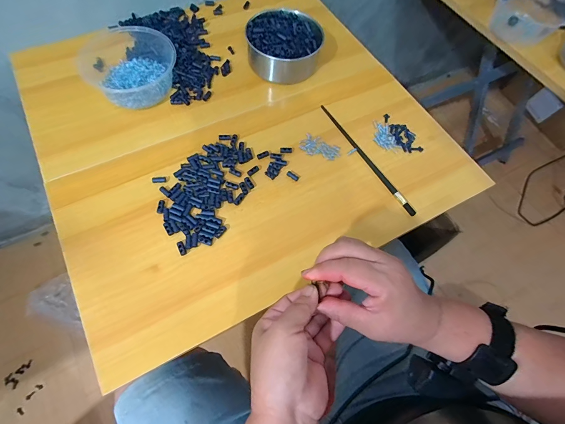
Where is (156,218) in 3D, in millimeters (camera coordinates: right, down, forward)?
(-166, 9, 380)

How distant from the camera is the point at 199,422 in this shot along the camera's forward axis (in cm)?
33.4

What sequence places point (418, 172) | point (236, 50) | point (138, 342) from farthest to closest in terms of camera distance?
point (236, 50) > point (418, 172) > point (138, 342)

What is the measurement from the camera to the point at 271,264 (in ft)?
1.214

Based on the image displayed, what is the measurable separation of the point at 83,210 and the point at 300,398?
0.346 metres

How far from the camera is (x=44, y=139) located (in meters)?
0.416

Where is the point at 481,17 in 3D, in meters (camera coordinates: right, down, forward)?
(0.391, -0.381, 0.620)

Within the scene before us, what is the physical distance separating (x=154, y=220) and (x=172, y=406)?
0.229 metres

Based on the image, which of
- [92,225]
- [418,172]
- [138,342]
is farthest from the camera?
[418,172]

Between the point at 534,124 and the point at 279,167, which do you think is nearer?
the point at 279,167

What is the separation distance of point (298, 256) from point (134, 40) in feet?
1.537

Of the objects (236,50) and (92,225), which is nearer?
(92,225)

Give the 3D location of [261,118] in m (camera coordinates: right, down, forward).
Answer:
(-0.035, -0.148, 0.478)

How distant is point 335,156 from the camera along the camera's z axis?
1.491 ft

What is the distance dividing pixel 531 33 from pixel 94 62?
77.7cm

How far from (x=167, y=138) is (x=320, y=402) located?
39.2 centimetres

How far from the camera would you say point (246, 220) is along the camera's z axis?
1.296 feet

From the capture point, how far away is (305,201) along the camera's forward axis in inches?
16.32

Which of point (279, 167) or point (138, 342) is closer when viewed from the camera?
point (138, 342)

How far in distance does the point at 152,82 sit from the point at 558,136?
4.141ft

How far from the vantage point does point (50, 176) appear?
0.391 metres

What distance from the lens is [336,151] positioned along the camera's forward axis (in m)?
0.459

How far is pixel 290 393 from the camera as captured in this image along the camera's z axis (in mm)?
210
